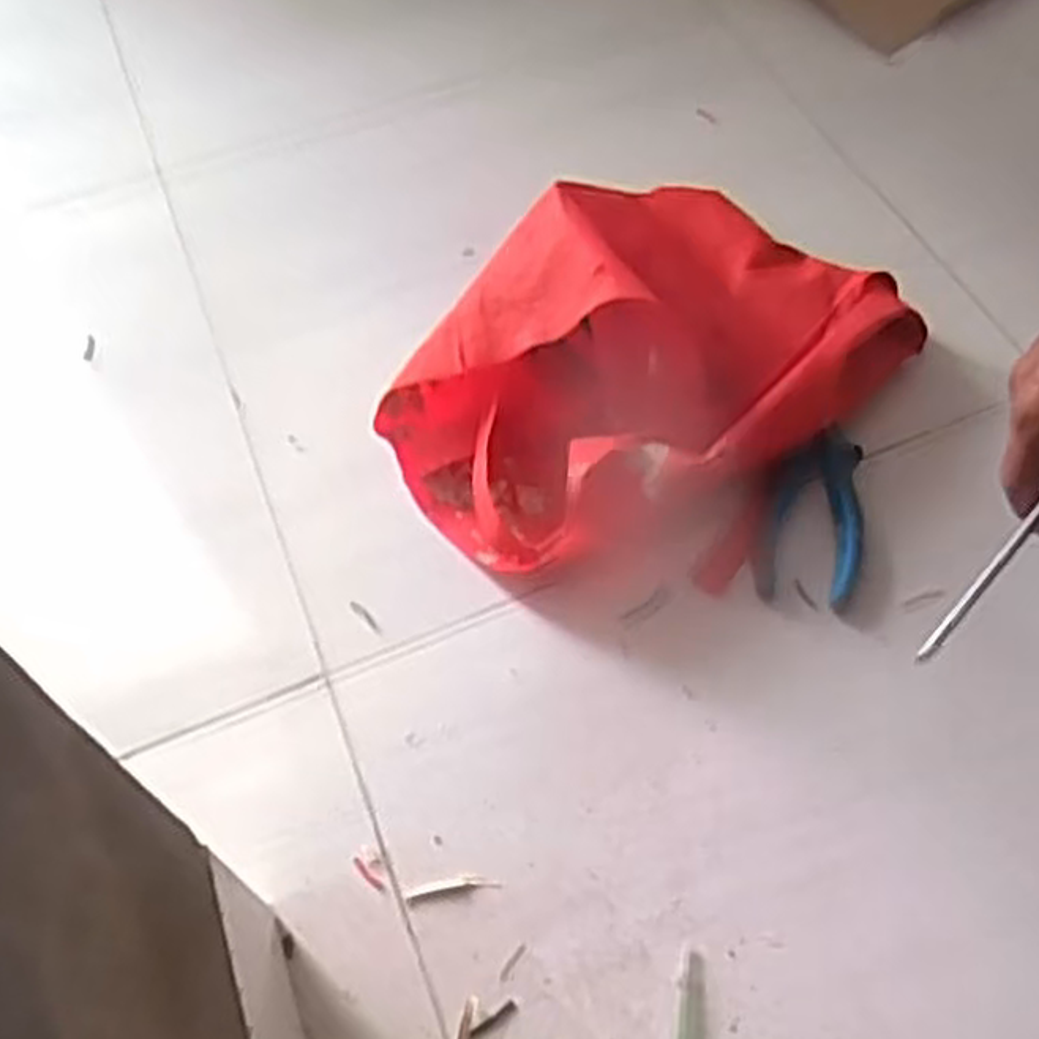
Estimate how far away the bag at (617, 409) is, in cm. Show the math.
Edges: (457, 552), (774, 236)
Actual size ≈ 28.1 cm
Apparent size = √((774 - 457)² + (552 - 236)²) = 448 px
Focal length ≈ 1150 px
Depth = focal length × actual size / apparent size = 1150 × 28.1 / 448 = 72.1 cm
